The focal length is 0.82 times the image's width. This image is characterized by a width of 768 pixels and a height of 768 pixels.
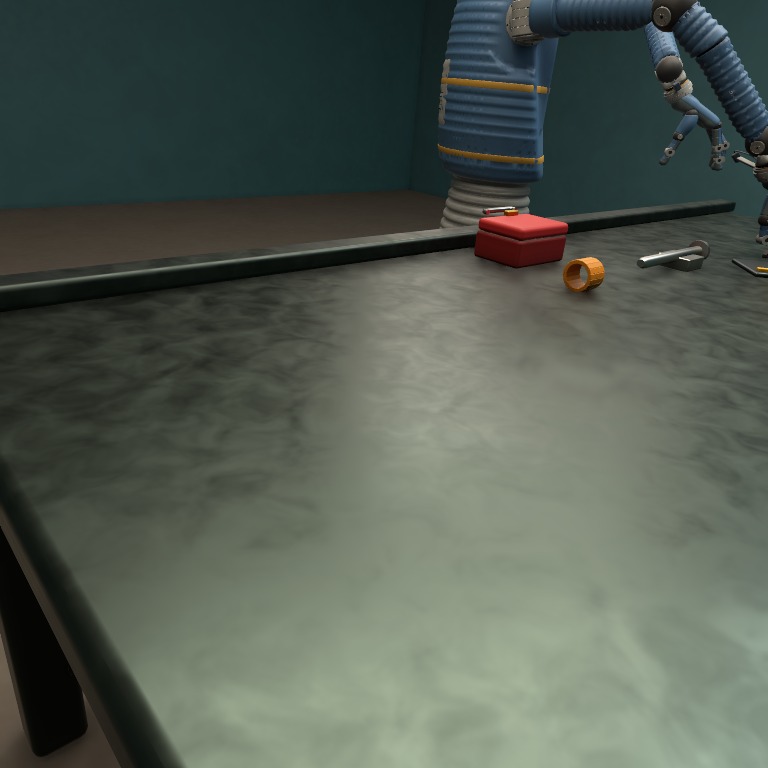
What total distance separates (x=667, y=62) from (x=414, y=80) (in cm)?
625.4

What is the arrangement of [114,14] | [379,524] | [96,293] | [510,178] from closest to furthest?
[379,524] < [96,293] < [510,178] < [114,14]

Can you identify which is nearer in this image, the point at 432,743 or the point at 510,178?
the point at 432,743

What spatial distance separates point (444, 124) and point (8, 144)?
4.591 meters

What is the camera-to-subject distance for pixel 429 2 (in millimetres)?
7375

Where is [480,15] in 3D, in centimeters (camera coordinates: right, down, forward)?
(30.6, -117.0, 201.8)

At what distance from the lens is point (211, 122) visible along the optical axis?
6283 mm

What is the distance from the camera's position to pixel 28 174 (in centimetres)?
541.4

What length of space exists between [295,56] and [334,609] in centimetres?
716.3

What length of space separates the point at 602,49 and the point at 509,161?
15.732ft

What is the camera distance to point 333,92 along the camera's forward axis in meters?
7.056

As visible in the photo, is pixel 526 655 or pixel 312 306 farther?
pixel 312 306

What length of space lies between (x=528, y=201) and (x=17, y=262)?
130.83 inches

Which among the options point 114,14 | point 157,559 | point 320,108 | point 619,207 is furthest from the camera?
point 320,108

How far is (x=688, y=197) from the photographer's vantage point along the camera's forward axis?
5.704 metres

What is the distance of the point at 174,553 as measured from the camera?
49.8cm

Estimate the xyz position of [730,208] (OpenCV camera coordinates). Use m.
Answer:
(1.367, -0.692, 2.507)

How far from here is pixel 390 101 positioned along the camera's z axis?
7609 millimetres

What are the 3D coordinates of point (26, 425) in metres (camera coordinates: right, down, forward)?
(-0.367, 0.043, 0.653)

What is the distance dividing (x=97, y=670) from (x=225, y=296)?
756 millimetres

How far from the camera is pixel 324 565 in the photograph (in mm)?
499

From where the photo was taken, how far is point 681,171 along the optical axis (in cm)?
569.9

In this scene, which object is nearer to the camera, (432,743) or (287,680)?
(432,743)
